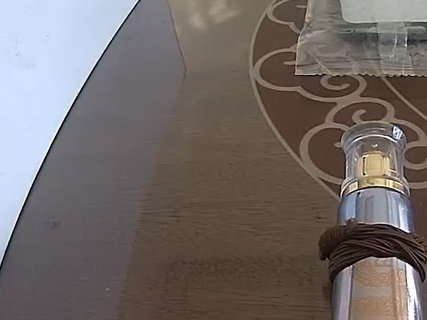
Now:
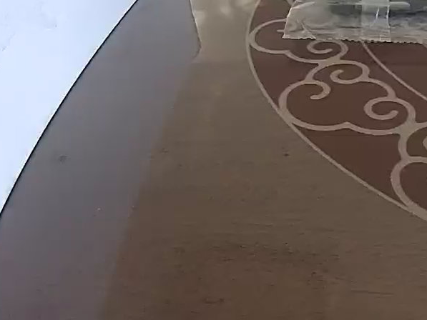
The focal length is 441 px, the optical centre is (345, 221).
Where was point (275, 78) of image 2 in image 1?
[290, 121]
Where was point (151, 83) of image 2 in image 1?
[148, 130]
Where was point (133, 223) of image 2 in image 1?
[151, 307]
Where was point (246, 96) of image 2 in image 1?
[261, 145]
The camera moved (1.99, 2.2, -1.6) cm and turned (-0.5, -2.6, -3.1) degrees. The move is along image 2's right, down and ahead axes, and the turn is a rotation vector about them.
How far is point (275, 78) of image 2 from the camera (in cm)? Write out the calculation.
Same point in image 1: (290, 121)
Lens distortion: too large to triangulate
Depth by eye ≈ 18.9 cm
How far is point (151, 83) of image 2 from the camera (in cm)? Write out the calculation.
Same point in image 1: (148, 130)
Lens distortion: too large to triangulate
Depth by eye ≈ 19.2 cm
